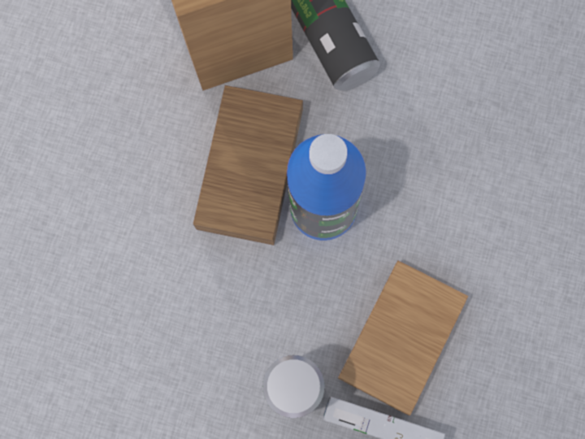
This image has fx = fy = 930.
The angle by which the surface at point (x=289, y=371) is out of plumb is 90 degrees.
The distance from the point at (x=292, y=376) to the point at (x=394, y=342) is 5.9 inches.
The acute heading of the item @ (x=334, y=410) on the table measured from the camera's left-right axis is 18 degrees.
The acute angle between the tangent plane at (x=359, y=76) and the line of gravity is 1 degree.
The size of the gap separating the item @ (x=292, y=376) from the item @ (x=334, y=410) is 0.3 inches.
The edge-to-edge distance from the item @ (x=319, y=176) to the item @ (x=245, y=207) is 0.3 inches.
